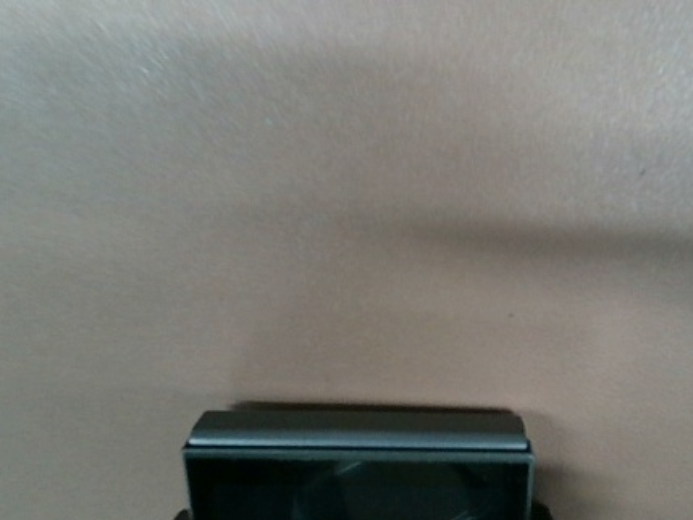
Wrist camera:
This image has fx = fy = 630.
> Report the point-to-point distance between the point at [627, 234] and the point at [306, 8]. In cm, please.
7.5 cm
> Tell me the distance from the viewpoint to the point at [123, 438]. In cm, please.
15.1 cm
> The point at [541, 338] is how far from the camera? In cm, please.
12.6 cm
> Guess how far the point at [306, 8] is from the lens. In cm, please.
12.0 cm
